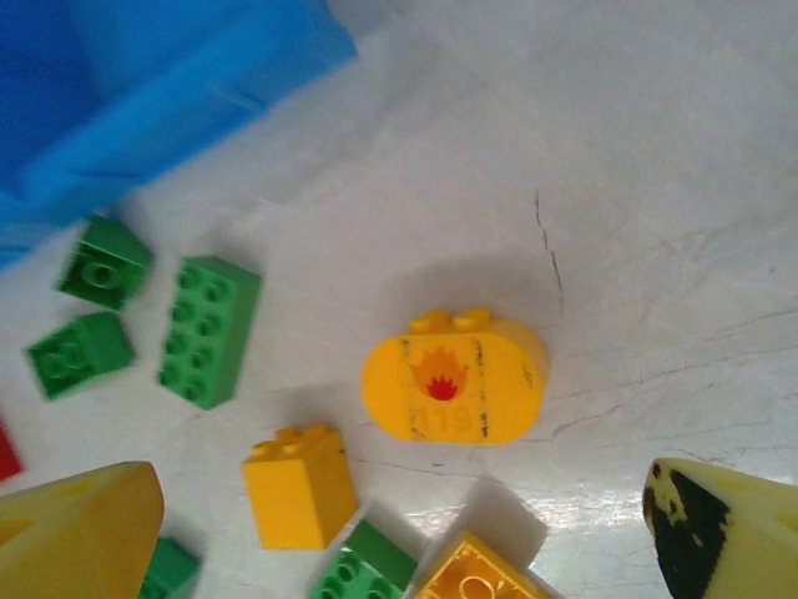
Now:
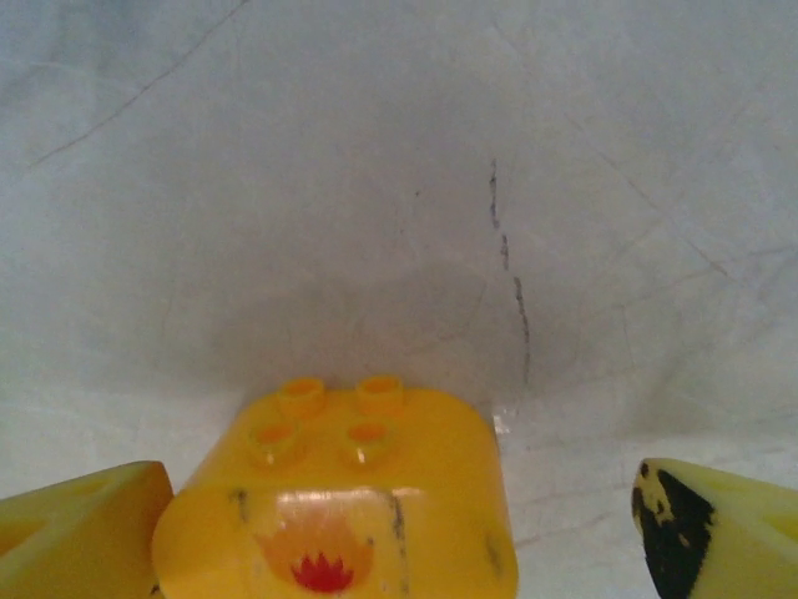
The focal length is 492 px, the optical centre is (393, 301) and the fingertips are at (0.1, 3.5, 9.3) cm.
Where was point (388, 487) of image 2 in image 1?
[475, 336]
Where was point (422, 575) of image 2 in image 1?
[491, 388]
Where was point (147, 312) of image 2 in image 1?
[358, 277]
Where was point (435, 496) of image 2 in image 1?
[499, 340]
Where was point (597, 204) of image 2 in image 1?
[594, 211]
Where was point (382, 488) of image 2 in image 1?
[472, 337]
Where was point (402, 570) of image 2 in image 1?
[481, 385]
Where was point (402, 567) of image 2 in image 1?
[481, 383]
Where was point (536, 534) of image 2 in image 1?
[574, 419]
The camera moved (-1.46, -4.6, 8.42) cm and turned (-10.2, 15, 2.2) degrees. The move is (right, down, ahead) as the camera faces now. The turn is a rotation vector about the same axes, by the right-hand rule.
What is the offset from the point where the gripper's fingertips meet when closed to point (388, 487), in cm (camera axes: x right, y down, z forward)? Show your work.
Match in image 1: (475, 336)
Lens distortion: small
Without the rotation = (475, 336) rotated by (10.2, -15, -2.2) degrees = (345, 247)
Disparity in y = 247 - 487 = -240 px
Pixels from centre = 247 - 301 = -54 px
Depth = (focal length * move down - pixels from centre * move ahead) / disparity = (492 * (-4.6) - (-54) * 8.42) / (-240) = (-2263.2 - (-454.68)) / (-240) = -1808.52 / (-240) = 7.5 cm
Right of the camera = (x - centre x) * depth / focal length = (388 - 393) * 7.5 / 492 = -0.1 cm
Down from the camera = (y - centre y) * depth / focal length = (487 - 301) * 7.5 / 492 = 2.8 cm
Offset = (right, down, depth) - fingertips = (-0.1, 2.8, 7.5) - (0.1, 3.5, 9.3) = (-0.2, -0.7, -1.8) cm
If I closed now, would that point be between the fingertips? maybe
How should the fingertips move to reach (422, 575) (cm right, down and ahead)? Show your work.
Match in image 1: (491, 388)
Lens distortion: small
Without the rotation = (491, 388) rotated by (10.2, -15, -2.2) degrees = (362, 297)
Disparity in y = 297 - 575 = -278 px
Pixels from centre = 297 - 301 = -4 px
Depth = (focal length * move down - pixels from centre * move ahead) / disparity = (492 * (-4.6) - (-4) * 8.42) / (-278) = (-2263.2 - (-33.68)) / (-278) = -2229.52 / (-278) = 8.0 cm
Right of the camera = (x - centre x) * depth / focal length = (422 - 393) * 8.0 / 492 = 0.5 cm
Down from the camera = (y - centre y) * depth / focal length = (575 - 301) * 8.0 / 492 = 4.5 cm
Offset = (right, down, depth) - fingertips = (0.5, 4.5, 8.0) - (0.1, 3.5, 9.3) = (0.4, 1.0, -1.3) cm
If I closed now, would that point be between the fingertips? yes
